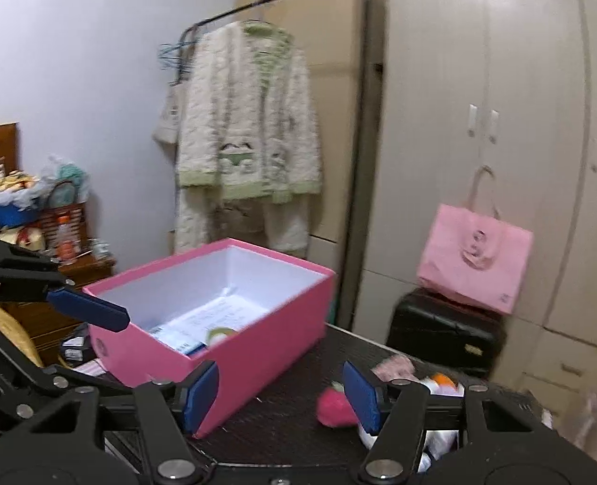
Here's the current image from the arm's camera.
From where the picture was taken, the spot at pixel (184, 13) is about 142 cm away.
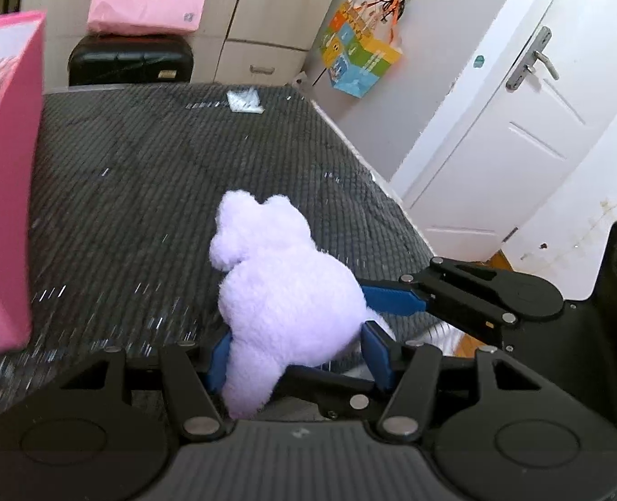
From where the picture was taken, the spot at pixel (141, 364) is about 9 cm away.
